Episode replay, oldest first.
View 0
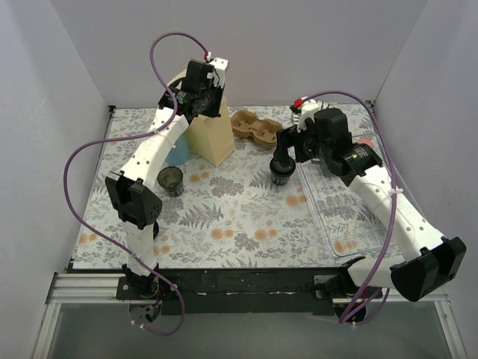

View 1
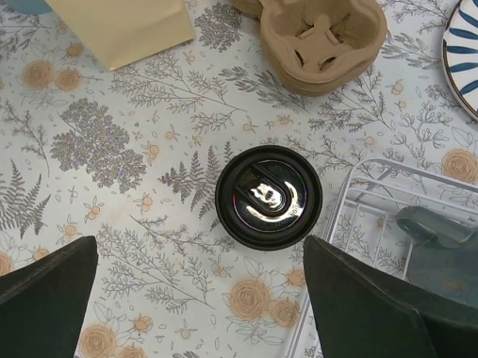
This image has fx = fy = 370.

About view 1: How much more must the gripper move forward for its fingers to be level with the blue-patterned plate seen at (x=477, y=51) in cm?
30 cm
